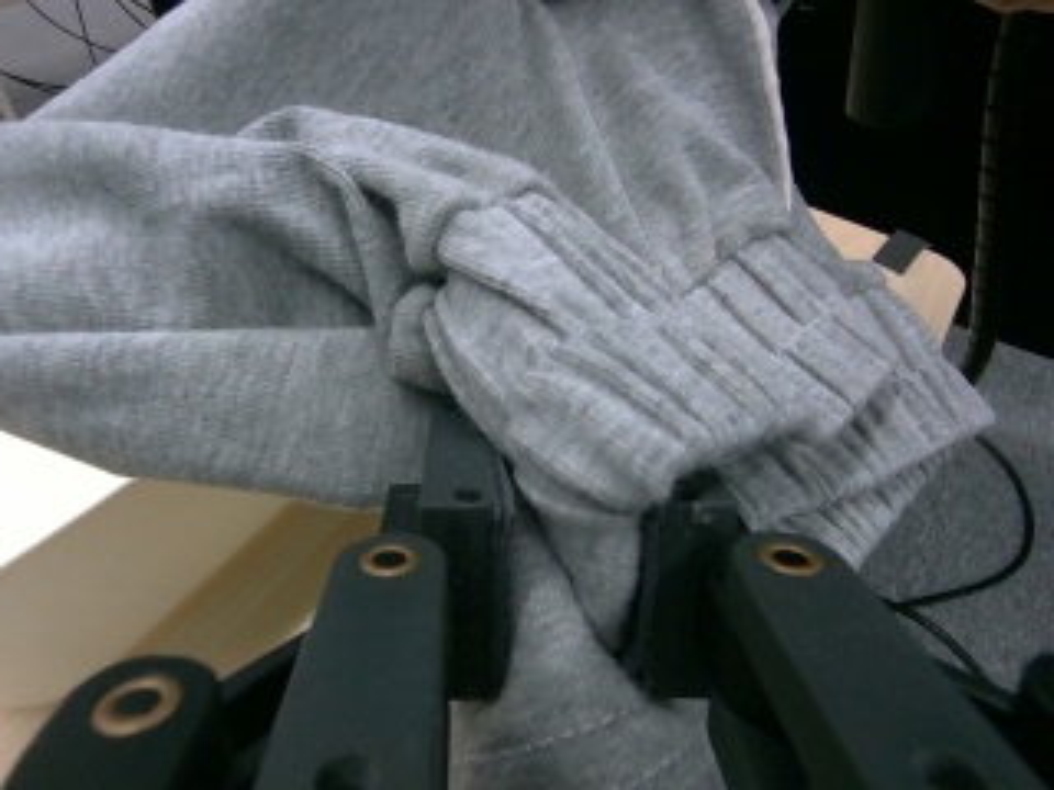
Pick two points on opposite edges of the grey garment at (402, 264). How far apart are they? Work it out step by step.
True span ≈ 17.4 cm
Opposite edges: (97, 77), (868, 552)
Span in the image = √((868 - 97)² + (552 - 77)²) = 906 px
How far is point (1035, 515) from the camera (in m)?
1.175
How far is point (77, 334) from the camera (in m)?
0.103
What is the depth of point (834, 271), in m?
0.140
